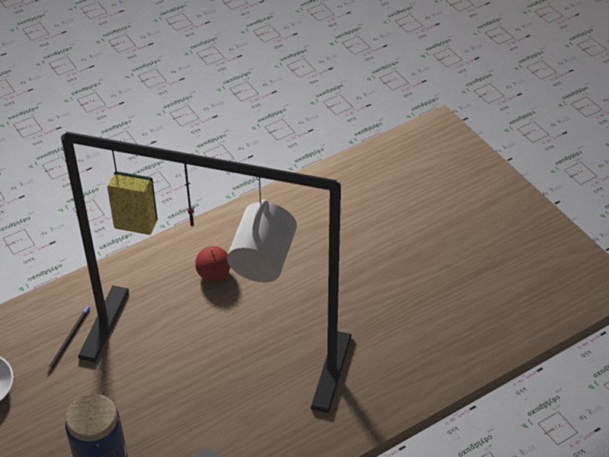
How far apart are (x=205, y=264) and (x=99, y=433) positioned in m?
0.436

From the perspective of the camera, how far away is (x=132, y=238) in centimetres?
314.2

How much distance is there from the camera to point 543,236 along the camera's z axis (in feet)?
7.136

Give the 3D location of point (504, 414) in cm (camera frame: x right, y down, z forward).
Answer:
(46.2, 43.0, 275.7)

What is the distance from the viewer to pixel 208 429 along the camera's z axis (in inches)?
74.52

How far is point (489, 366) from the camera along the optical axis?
197.5 centimetres

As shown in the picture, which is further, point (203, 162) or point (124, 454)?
point (124, 454)

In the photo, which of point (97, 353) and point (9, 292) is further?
point (9, 292)

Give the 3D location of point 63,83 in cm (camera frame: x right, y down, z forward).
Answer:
(-72.3, -43.5, 357.8)

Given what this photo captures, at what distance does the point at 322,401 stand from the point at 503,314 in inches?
14.42

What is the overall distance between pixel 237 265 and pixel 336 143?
1.663 metres

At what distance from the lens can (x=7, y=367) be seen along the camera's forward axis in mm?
1952

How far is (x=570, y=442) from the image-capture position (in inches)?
106.52

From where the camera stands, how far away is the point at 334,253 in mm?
1741

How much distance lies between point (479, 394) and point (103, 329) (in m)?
0.640

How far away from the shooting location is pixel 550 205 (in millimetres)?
2229

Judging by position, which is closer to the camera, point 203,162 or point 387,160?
point 203,162
